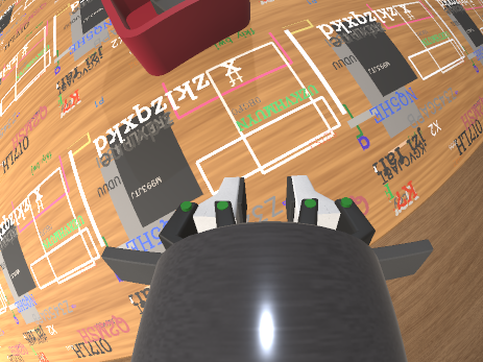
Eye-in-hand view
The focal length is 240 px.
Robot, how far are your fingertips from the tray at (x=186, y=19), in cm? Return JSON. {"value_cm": 11.1}
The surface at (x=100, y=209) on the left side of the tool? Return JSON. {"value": true}
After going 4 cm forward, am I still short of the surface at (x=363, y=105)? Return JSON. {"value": true}
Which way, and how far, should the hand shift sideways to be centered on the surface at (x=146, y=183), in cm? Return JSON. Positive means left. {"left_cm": 7.8}
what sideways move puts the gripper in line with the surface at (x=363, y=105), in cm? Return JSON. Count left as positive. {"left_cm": -7.1}
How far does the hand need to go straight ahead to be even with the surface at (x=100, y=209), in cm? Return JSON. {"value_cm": 0.9}
